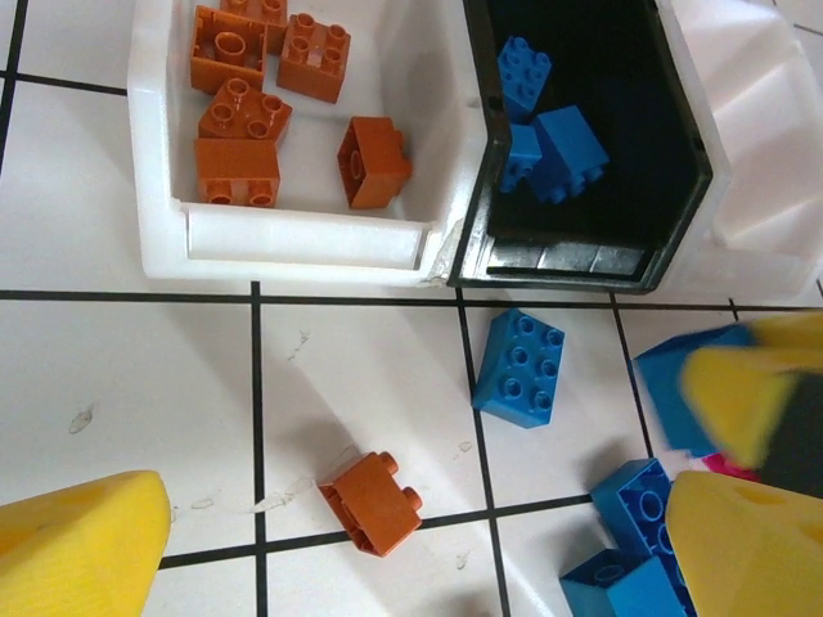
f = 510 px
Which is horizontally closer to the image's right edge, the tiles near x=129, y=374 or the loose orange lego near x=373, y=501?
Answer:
The loose orange lego
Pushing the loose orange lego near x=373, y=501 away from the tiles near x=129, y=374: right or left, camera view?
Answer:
Right
